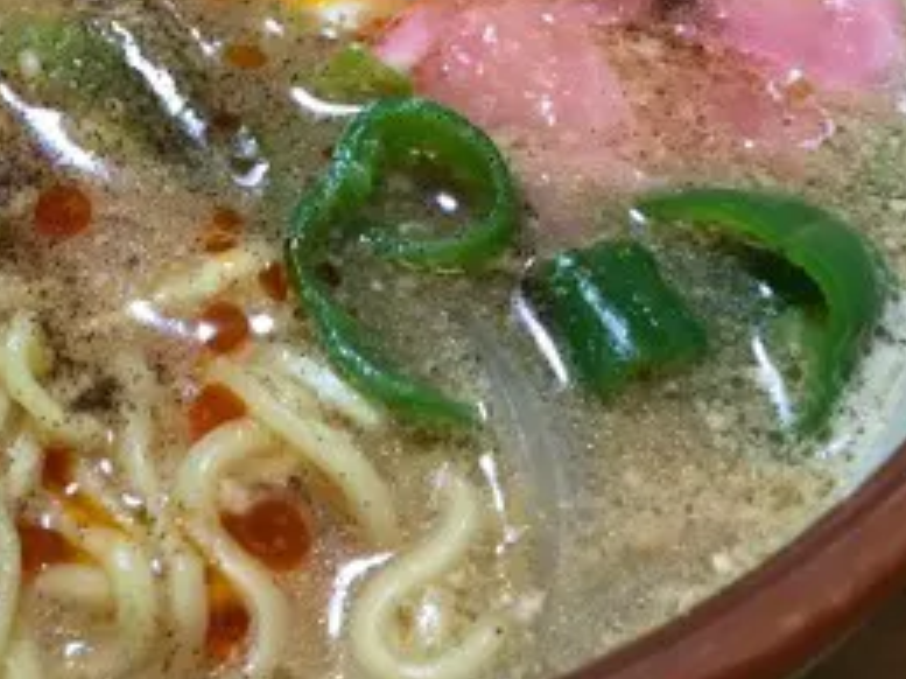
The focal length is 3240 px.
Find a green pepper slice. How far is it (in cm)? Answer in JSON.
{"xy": [397, 243], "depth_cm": 27.7}
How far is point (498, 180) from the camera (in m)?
0.28
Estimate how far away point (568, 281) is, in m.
0.27
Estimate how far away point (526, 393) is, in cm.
26.8
